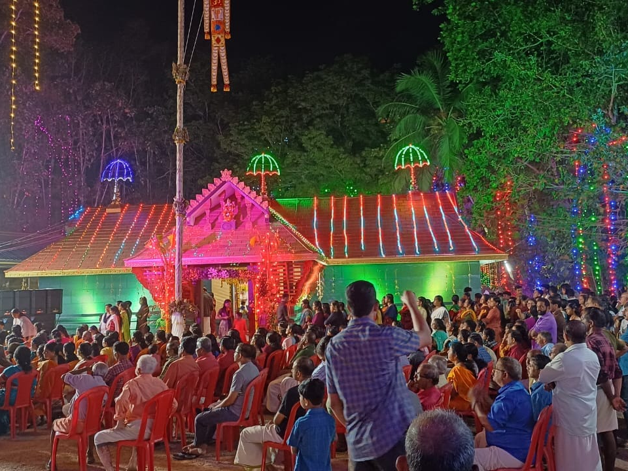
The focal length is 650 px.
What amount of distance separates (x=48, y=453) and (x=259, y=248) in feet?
32.0

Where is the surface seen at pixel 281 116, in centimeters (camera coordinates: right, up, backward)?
(-161, 592, -3262)

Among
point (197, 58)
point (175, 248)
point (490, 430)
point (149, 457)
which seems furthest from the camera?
point (197, 58)

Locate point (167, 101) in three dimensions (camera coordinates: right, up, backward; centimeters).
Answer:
(-844, 777, -3787)

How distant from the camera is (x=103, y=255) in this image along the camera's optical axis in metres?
19.8

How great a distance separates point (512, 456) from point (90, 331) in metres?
9.60

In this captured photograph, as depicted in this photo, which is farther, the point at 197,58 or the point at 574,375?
the point at 197,58

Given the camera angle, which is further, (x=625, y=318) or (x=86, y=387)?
(x=625, y=318)

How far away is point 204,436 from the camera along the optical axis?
774 centimetres

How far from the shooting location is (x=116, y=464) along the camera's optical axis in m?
6.80

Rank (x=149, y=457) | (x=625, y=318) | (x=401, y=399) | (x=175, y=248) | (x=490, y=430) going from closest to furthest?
(x=401, y=399), (x=490, y=430), (x=149, y=457), (x=625, y=318), (x=175, y=248)

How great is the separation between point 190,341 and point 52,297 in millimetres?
10818

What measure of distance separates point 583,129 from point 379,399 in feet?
51.2

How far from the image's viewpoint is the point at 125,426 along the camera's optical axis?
261 inches

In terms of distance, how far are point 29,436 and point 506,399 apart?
719 cm

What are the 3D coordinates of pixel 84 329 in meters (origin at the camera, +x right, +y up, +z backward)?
(-4.74, -1.93, -13.53)

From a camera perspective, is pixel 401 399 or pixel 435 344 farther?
pixel 435 344

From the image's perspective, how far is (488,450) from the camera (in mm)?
5106

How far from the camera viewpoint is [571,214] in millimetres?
19145

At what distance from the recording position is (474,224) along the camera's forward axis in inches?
862

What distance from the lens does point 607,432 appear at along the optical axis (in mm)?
6195

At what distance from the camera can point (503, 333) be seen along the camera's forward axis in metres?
12.1

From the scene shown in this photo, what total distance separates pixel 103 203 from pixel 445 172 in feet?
64.5
